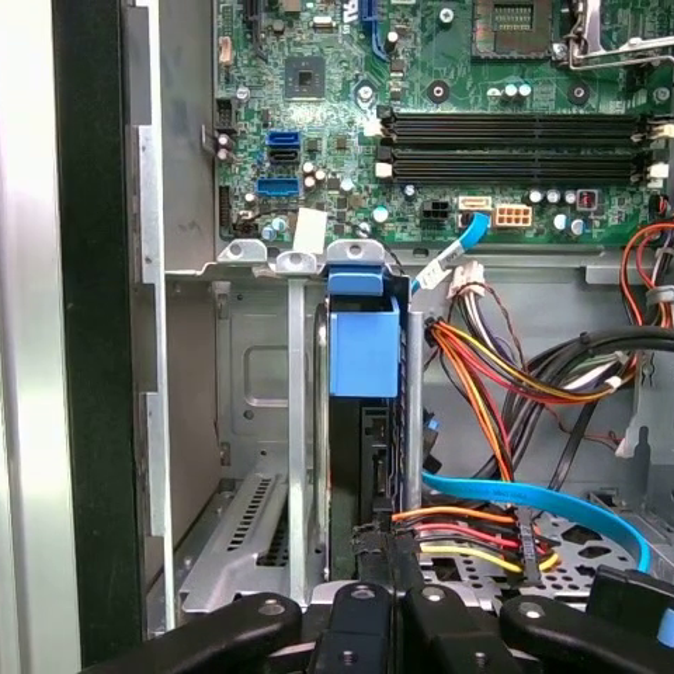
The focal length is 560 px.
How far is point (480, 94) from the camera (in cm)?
29.8
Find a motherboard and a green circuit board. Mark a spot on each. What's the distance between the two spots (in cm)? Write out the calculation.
Motherboard: at (395, 118), depth ≈ 29.4 cm
Green circuit board: at (320, 41), depth ≈ 29.7 cm
Gap across the image ≈ 5.9 cm
Depth gap = 29.7 − 29.4 = 0.3 cm
Distance = √(gap across the image² + depth gap²) = √(5.9² + 0.3²) = 5.9 cm
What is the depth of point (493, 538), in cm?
17.8
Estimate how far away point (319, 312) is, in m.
0.180
